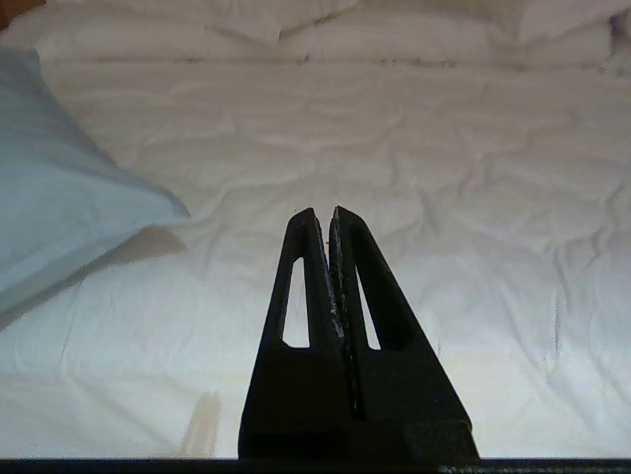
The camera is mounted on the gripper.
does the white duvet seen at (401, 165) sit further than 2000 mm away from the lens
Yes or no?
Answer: No
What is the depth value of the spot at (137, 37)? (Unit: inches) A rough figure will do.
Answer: About 40 in
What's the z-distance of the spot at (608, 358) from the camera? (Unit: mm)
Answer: About 479 mm
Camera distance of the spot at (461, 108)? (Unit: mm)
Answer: About 954 mm
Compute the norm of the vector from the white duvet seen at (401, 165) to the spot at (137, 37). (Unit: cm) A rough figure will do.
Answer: About 74 cm
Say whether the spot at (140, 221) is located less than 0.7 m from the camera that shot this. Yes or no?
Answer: Yes
